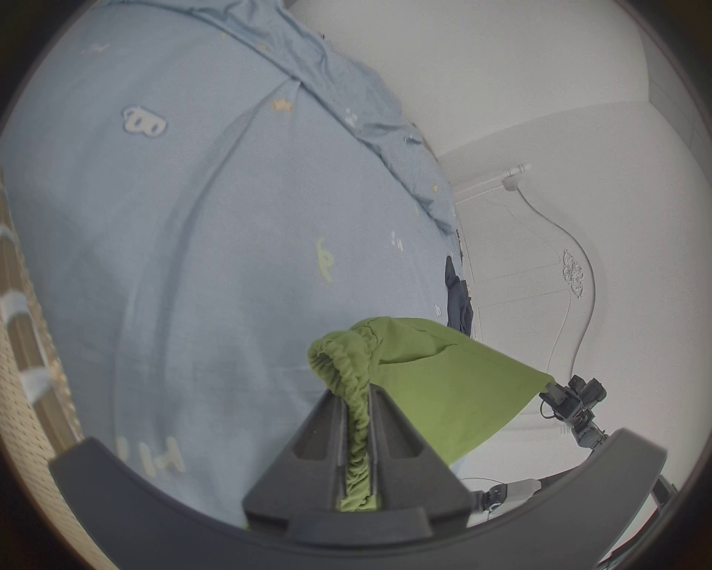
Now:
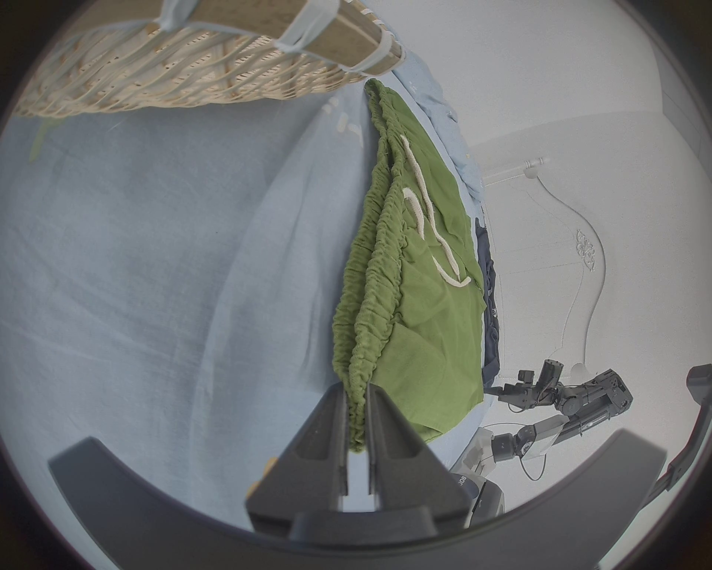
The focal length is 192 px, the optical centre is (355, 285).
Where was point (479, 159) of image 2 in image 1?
[452, 168]
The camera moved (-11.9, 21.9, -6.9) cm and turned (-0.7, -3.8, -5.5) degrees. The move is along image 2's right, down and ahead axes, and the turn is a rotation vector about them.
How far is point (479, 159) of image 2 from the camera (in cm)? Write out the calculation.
Same point in image 1: (452, 168)
Lens distortion: too large to triangulate
Depth by eye ≈ 126.3 cm
